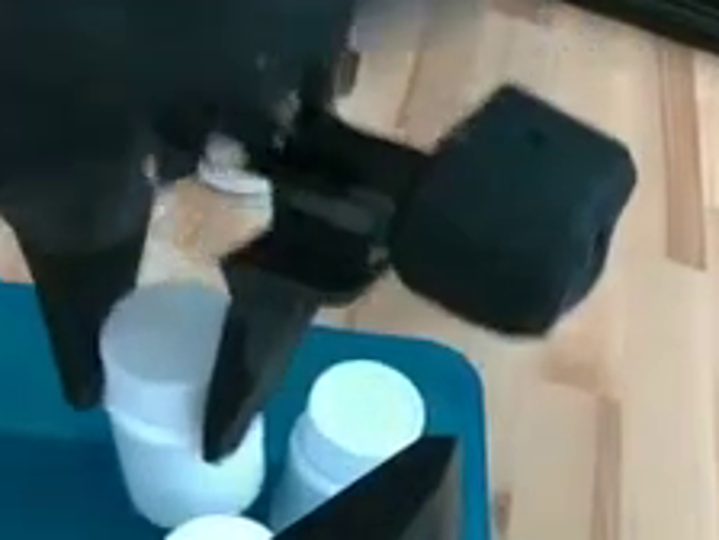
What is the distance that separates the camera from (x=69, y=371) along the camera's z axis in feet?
0.93

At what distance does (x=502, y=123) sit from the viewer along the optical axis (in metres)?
0.23

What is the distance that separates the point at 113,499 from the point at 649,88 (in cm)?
39.0

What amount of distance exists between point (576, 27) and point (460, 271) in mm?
459

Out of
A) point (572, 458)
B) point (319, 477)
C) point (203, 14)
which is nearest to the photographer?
point (203, 14)

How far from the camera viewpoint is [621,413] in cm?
43.6

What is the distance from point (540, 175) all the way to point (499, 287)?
26 millimetres

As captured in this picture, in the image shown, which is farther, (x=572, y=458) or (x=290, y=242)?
(x=572, y=458)

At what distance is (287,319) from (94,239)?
5.1 cm

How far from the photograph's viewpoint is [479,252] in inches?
8.21

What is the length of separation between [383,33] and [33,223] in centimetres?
36.0

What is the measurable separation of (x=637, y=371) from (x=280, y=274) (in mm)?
267

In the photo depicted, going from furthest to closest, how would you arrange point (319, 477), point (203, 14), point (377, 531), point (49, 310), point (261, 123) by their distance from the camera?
1. point (319, 477)
2. point (49, 310)
3. point (261, 123)
4. point (203, 14)
5. point (377, 531)

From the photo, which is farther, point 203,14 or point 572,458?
point 572,458

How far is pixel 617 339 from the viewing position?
0.47 metres

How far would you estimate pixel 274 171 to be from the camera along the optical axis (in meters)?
0.24

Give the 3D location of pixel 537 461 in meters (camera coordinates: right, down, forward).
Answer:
(0.071, 0.076, 0.411)

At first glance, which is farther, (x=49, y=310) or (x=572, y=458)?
(x=572, y=458)

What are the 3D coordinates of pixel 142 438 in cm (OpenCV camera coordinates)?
(-5.4, 4.4, 28.4)

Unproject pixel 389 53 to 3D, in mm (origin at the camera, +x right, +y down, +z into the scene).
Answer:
(19, -115, 573)

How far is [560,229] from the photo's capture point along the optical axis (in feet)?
0.67

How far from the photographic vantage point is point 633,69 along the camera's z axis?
0.61 metres

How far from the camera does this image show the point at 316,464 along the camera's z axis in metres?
0.33
